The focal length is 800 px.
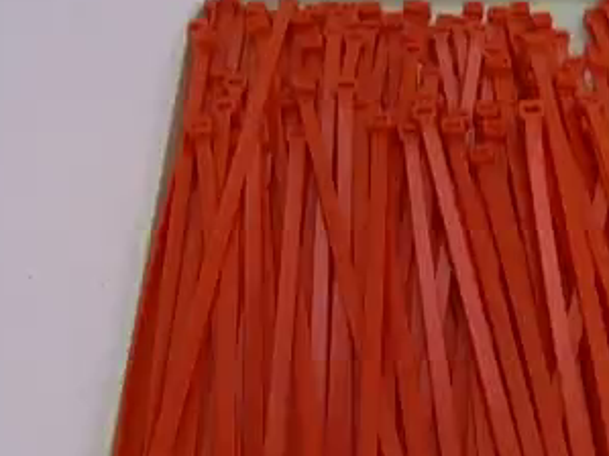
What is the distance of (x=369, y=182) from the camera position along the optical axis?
0.29 m

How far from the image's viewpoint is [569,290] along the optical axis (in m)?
0.26

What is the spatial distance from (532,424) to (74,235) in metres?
0.17

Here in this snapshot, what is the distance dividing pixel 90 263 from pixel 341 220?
8.9cm

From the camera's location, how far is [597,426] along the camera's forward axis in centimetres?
22.7

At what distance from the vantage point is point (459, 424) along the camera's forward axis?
231 millimetres

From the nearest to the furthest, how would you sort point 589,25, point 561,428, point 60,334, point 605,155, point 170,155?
point 561,428 < point 60,334 < point 605,155 < point 170,155 < point 589,25

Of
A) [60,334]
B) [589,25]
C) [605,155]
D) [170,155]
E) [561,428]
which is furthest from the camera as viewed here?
[589,25]

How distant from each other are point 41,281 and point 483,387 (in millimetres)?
154

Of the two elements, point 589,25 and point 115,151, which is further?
point 589,25

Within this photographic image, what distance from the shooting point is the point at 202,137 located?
0.31 m

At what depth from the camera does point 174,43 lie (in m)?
0.38

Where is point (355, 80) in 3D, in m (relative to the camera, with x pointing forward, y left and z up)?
(0.332, -0.021, 0.060)

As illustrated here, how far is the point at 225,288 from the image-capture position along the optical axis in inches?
10.38

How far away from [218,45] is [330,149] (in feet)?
0.28

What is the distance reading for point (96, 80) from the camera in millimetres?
359

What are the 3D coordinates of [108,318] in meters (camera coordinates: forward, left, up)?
(0.268, 0.064, -0.030)

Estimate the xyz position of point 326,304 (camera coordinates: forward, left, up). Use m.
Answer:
(0.259, -0.008, -0.025)

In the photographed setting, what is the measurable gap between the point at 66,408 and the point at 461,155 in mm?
164

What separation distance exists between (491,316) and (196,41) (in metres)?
0.18

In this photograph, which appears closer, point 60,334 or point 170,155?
point 60,334

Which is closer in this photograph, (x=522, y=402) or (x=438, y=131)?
(x=522, y=402)

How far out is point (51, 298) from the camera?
27.6 centimetres
